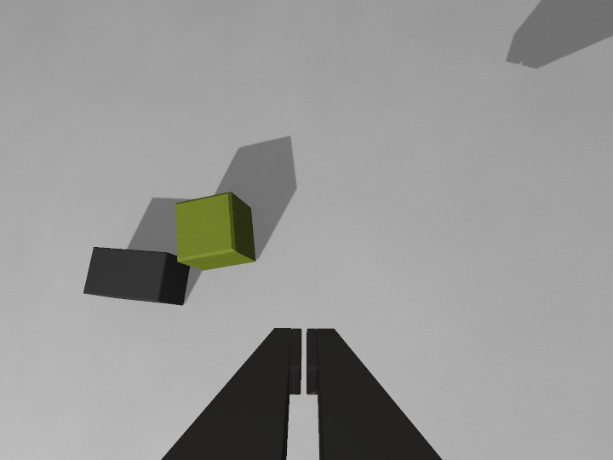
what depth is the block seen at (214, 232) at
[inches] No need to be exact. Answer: About 7 inches from the camera.
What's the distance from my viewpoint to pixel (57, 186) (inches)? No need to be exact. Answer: The camera is 9 inches from pixel (57, 186).
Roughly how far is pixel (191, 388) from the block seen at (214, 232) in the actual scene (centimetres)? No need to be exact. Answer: Estimated: 7 centimetres.
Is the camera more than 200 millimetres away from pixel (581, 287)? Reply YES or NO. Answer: NO
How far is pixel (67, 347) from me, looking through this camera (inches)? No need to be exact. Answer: 8 inches or so.
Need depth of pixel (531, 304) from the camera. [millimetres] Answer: It's about 163 millimetres away.
